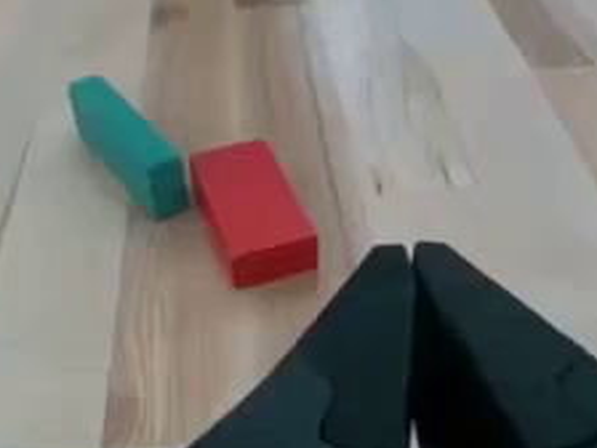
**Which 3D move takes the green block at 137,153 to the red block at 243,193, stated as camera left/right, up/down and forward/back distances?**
4.0 centimetres right, 1.4 centimetres down, 0.8 centimetres back

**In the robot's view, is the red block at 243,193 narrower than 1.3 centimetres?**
no

